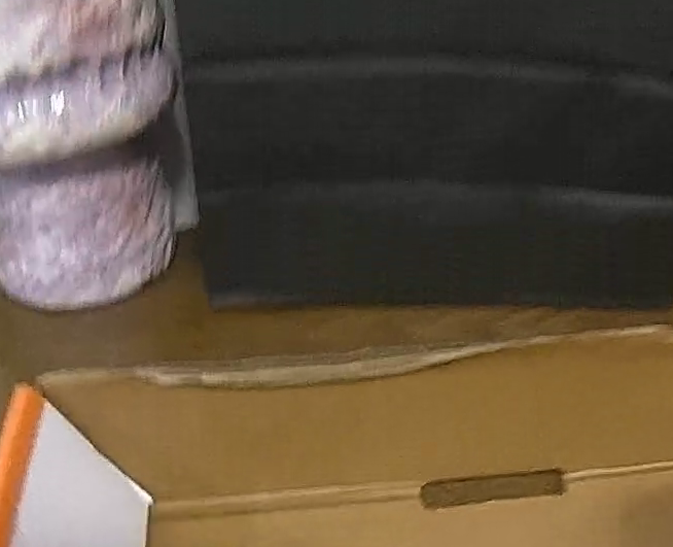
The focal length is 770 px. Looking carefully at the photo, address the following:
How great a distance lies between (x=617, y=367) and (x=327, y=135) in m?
0.18

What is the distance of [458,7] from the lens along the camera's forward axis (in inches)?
13.32

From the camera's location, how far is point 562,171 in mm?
374

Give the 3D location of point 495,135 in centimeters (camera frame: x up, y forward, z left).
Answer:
(6.9, 36.7, -7.7)

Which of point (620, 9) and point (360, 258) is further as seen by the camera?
point (360, 258)

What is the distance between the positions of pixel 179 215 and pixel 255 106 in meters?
0.12

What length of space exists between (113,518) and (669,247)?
310 mm

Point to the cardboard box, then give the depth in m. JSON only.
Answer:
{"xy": [498, 544], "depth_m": 0.267}

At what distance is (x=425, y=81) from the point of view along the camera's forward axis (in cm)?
35.6

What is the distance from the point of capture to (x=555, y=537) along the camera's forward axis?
0.27 metres

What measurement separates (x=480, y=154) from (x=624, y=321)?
0.12m

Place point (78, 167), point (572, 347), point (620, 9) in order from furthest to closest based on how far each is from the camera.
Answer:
point (78, 167) → point (620, 9) → point (572, 347)

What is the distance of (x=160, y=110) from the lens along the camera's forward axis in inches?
14.87

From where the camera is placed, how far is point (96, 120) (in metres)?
0.35

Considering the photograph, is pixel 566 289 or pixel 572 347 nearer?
pixel 572 347

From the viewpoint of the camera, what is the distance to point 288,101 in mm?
359

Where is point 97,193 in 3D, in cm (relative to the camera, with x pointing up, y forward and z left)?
(4.5, 38.7, 12.2)

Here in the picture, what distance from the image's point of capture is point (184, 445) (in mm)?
264
